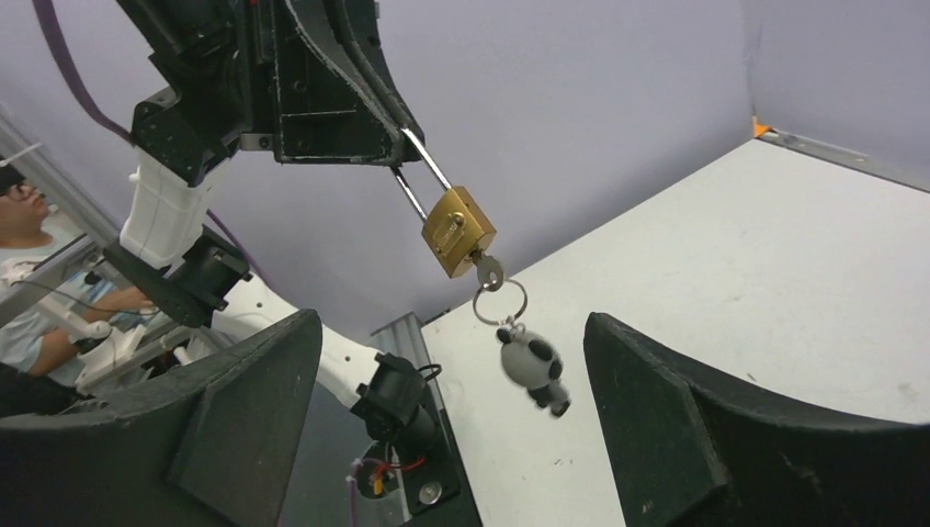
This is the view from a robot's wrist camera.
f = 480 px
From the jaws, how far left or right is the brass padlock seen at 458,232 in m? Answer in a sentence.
The lateral move that lines the hand up with the brass padlock seen at 458,232 is 0.002 metres to the right.
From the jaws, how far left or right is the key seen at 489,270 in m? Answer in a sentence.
The lateral move that lines the hand up with the key seen at 489,270 is 0.014 metres to the right.
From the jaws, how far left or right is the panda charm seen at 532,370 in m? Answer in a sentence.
The lateral move that lines the hand up with the panda charm seen at 532,370 is 0.034 metres to the right.
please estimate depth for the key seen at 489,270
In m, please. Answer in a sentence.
Relative to the camera, the key seen at 489,270 sits at a depth of 0.190 metres.
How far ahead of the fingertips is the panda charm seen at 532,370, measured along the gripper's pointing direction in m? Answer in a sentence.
Along the gripper's pointing direction, the panda charm seen at 532,370 lies ahead of the fingertips by 0.015 metres.
